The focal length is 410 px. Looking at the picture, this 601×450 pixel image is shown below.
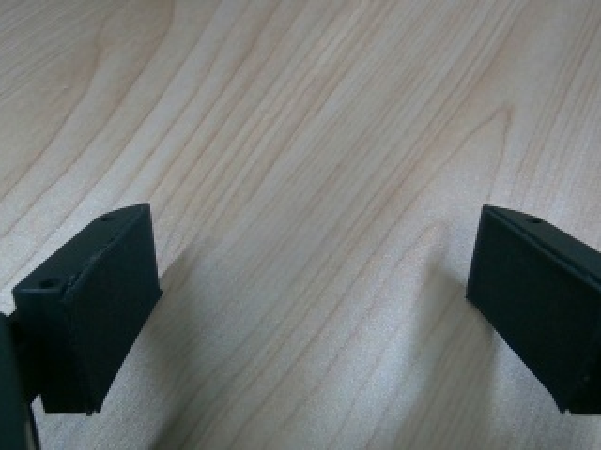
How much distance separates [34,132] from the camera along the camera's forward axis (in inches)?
4.72

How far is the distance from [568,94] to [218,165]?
11.5cm

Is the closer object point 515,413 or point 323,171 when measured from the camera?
point 515,413

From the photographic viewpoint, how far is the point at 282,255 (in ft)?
0.349

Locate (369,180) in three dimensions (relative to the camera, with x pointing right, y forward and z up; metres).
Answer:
(0.019, 0.118, 0.013)

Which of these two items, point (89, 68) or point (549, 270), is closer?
point (549, 270)

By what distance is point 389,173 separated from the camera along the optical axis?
119mm

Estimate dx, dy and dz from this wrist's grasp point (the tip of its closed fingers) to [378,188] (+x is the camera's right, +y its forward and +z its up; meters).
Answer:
(0.018, 0.003, 0.018)

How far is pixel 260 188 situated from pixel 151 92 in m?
0.051

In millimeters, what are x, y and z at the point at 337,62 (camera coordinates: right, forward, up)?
(12, 138, 55)

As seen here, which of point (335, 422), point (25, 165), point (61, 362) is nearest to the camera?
point (61, 362)

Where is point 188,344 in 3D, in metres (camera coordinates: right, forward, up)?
(-0.027, 0.095, -0.028)

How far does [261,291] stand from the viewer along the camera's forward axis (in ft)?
0.334

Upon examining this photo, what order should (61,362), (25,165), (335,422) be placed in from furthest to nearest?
(25,165) → (335,422) → (61,362)

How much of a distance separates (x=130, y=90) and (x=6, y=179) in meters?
0.045

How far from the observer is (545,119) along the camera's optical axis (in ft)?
0.431

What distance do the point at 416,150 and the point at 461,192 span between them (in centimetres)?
1.8

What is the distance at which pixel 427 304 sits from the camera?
0.337 feet

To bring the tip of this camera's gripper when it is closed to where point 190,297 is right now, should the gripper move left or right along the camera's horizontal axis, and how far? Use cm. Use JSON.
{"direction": "left", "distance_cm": 3.2}

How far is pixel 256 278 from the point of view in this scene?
0.103m

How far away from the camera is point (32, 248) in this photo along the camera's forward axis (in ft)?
0.340

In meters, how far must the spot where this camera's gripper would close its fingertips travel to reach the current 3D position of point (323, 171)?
0.024

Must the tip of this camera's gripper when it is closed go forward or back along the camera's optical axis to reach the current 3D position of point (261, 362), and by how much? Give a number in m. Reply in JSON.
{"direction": "back", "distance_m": 0.019}

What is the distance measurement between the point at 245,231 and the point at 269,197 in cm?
1.2

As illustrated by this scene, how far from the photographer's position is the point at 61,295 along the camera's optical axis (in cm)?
5.8

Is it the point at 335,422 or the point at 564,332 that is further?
the point at 335,422

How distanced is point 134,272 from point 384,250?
6.2 cm
